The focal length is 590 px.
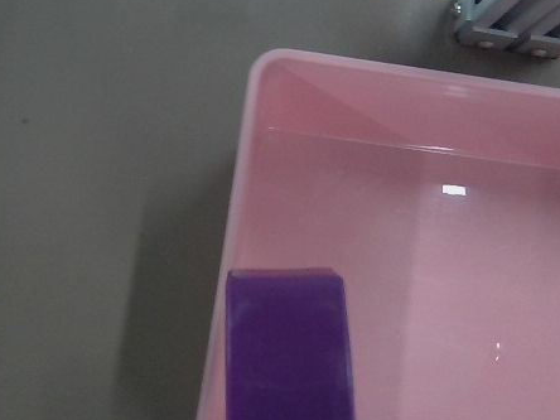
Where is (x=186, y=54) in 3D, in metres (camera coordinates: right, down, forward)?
(-0.057, -0.094, 0.348)

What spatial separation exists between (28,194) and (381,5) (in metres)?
0.240

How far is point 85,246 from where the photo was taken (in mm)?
332

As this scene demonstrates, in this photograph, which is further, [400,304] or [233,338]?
[400,304]

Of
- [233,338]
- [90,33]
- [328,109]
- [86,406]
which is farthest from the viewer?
[90,33]

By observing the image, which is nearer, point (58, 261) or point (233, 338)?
point (233, 338)

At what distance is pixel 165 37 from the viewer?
34.8 centimetres

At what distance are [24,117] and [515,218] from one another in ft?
0.967

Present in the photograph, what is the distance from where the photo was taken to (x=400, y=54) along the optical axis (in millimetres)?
357

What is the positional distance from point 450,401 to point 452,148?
14.4 cm

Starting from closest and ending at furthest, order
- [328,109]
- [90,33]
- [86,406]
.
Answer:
[328,109]
[86,406]
[90,33]

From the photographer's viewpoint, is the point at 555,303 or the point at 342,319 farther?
the point at 555,303

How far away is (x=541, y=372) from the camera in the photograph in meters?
0.345

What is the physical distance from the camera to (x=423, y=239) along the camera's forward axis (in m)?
0.347

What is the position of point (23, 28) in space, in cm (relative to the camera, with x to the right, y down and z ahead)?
(-15.4, -10.9, 34.2)

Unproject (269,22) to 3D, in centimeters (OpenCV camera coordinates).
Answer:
(-0.7, -11.5, 35.4)

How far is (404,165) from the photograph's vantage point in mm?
351

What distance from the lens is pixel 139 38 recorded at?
0.347 meters

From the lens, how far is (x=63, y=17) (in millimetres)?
345

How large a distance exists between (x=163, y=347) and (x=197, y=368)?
0.074ft

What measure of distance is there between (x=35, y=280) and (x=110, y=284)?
0.138 ft

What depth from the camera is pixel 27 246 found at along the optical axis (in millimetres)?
329

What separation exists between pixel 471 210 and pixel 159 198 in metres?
0.183
